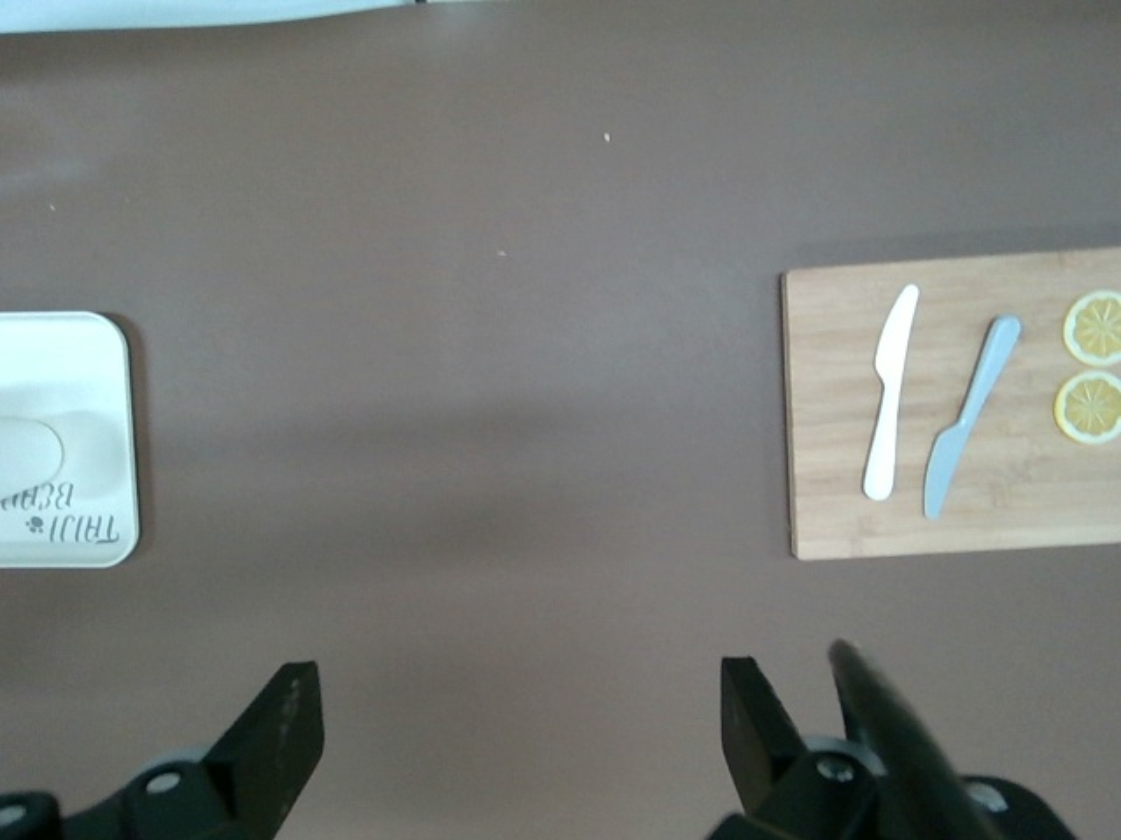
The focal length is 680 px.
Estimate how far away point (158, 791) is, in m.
0.101
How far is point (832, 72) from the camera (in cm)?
54.0
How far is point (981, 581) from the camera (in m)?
0.569
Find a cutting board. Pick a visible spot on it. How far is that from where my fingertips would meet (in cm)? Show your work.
Where the fingertips would meet: at (519, 669), depth ≈ 16.4 cm
Cutting board: at (1029, 489), depth ≈ 55.2 cm
Forward = object depth - fingertip depth = 55.2 - 16.4 = 38.8 cm
Right of the fingertips ≈ 39.2 cm
Down from the fingertips ≈ -0.5 cm
Distance = √(forward² + right² + down²) = √(38.8² + 39.2² + (-0.5)²) = 55.2 cm
